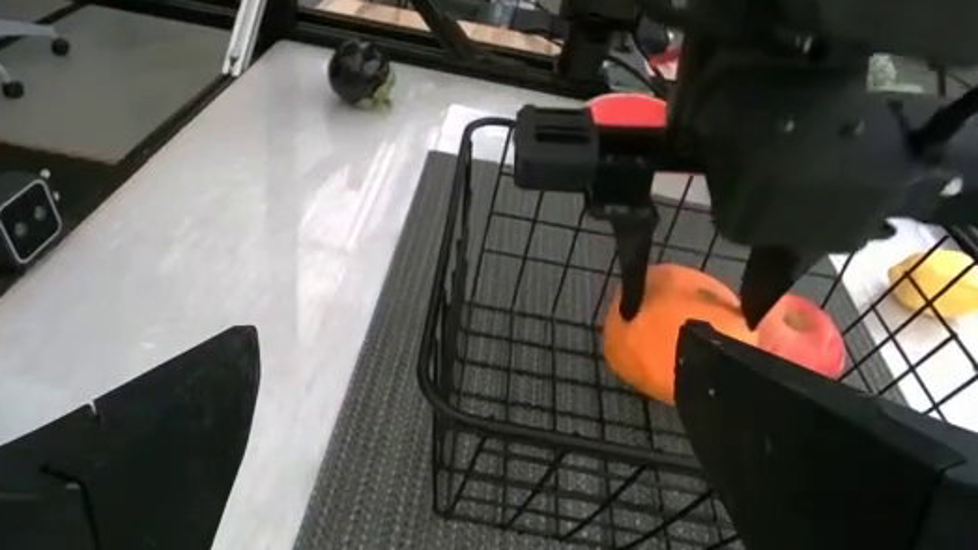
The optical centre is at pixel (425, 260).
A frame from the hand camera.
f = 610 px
### camera frame (x forward, y left, z up): where is the apple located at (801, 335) relative to the fingertip point, in inches?
(9.0, -8.0, -1.1)

